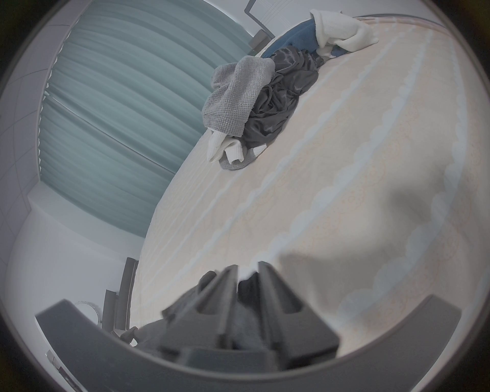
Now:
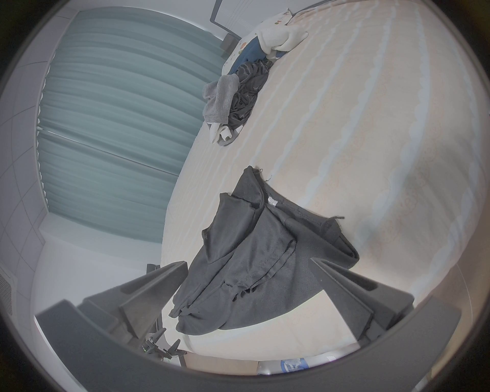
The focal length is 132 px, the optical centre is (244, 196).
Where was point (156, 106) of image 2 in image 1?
[166, 94]
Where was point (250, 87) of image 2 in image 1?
[290, 84]
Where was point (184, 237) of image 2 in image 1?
[158, 270]
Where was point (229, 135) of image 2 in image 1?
[239, 157]
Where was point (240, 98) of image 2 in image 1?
[270, 97]
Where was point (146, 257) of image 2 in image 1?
[128, 250]
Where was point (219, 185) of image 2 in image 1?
[206, 239]
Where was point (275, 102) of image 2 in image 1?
[347, 122]
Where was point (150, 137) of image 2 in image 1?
[153, 127]
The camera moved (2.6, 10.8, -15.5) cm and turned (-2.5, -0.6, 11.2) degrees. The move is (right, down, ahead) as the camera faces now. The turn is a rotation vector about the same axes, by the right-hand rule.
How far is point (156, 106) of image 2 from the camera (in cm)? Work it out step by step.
Match in image 1: (166, 94)
Lens distortion: too large to triangulate
Depth ≈ 107.6 cm
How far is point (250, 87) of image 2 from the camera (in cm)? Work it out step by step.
Match in image 1: (290, 84)
Lens distortion: too large to triangulate
Depth ≈ 33.5 cm
